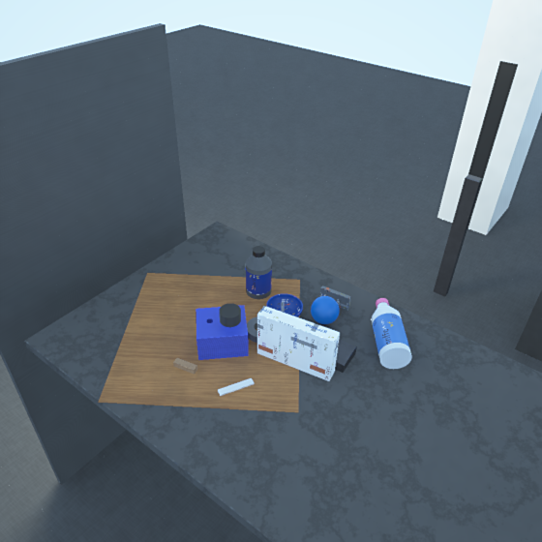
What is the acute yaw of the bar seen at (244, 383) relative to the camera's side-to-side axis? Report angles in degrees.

25

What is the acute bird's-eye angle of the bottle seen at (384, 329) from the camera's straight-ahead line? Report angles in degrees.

1

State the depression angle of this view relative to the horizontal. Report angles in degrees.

38

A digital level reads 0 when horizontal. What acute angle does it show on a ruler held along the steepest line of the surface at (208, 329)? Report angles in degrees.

0

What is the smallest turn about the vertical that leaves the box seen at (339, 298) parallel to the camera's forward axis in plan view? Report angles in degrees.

60

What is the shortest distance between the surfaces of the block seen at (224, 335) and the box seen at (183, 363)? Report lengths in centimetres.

2.4

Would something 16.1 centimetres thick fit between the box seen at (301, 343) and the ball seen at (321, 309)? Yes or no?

no

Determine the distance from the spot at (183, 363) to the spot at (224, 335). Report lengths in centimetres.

10.7

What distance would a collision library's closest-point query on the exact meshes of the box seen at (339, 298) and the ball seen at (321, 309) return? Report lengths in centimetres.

2.8

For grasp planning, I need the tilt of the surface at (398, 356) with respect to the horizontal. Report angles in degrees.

90

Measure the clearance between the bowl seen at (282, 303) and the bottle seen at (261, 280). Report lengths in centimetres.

3.1

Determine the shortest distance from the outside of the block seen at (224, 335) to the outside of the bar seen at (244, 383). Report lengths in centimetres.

6.6

